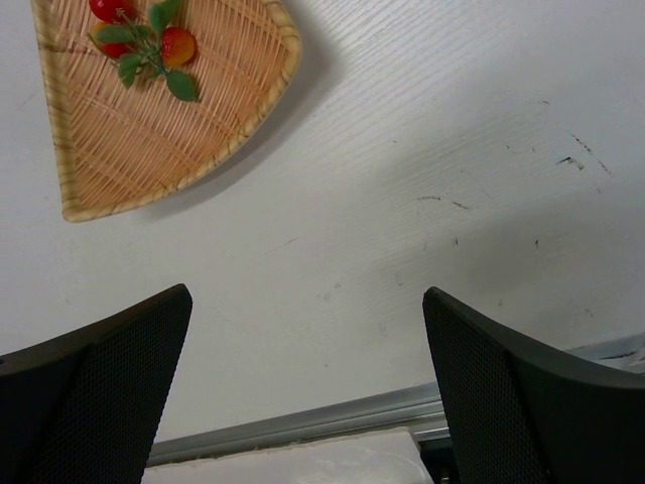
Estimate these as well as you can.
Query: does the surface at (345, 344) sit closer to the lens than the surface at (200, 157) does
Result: No
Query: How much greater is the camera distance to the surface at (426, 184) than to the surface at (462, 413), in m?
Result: 0.163
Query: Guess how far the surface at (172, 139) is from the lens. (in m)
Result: 0.311
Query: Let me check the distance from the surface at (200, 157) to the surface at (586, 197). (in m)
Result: 0.262
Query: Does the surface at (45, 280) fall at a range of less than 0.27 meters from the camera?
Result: No
